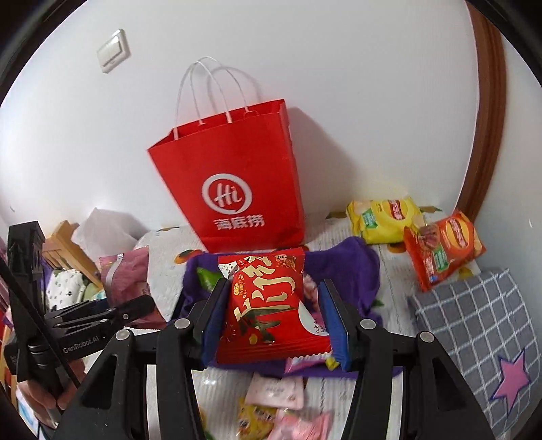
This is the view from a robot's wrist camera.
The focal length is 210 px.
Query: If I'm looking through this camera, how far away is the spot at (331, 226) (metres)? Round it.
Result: approx. 0.46 metres
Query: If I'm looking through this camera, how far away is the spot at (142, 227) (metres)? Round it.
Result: approx. 0.60 metres
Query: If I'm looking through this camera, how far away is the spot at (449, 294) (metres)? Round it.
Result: approx. 0.24 metres
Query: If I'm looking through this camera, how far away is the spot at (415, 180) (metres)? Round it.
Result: approx. 0.41 metres
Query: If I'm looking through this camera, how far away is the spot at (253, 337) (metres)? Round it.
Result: approx. 0.09 metres
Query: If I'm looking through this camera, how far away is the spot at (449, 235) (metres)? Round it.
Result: approx. 0.29 metres
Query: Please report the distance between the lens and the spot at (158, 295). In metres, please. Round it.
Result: approx. 0.40 metres
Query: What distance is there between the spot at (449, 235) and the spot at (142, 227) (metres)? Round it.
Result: approx. 0.83 metres
